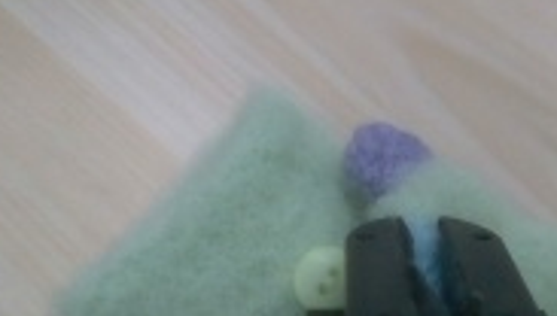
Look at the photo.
(1) Point <223, 1> is how far from the camera (cm)?
Solution: The camera is 19.2 cm from point <223, 1>.
(2) What's the camera's distance to point <336, 10> (cm)?
Solution: Somewhere near 18.6 cm.
(3) Let me know whether point <214, 250> is farther from the camera than 4.3 cm.
Solution: Yep.
(4) Find the distance between point <44, 281> and the camera. (in cm)
Solution: About 15.5 cm.
(5) How far would I have to move to get from point <360, 68> to point <44, 281> in a straight line (cm)?
Solution: approx 9.3 cm
(6) Give the 3D distance separating point <436, 86> and point <223, 1>. (in cm)
Solution: That's roughly 6.5 cm.
